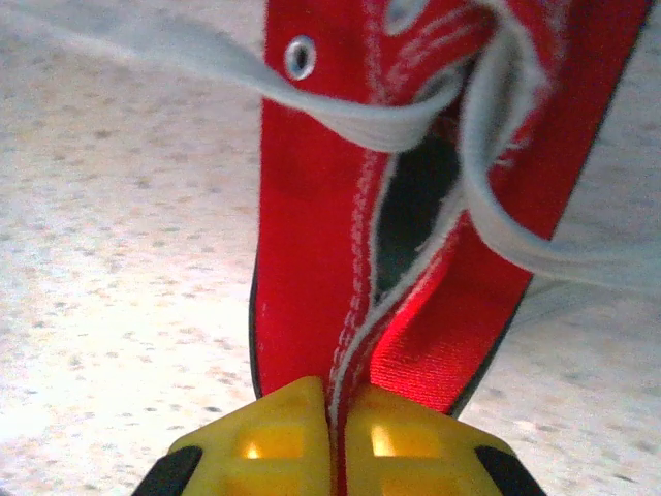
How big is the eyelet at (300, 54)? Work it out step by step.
True size: about 1.2 cm
Opposite edges: (300, 37), (300, 79)
Size in pixels = 79 - 37 = 42 px
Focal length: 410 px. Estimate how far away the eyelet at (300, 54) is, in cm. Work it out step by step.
Depth = focal length * true size / size in pixels = 410 * 1.2 / 42 = 11.7 cm
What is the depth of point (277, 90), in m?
0.12
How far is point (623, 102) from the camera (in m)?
0.10
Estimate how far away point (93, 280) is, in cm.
16.1
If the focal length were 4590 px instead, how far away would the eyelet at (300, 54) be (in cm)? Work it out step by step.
Depth = focal length * true size / size in pixels = 4590 * 1.2 / 42 = 131.1 cm
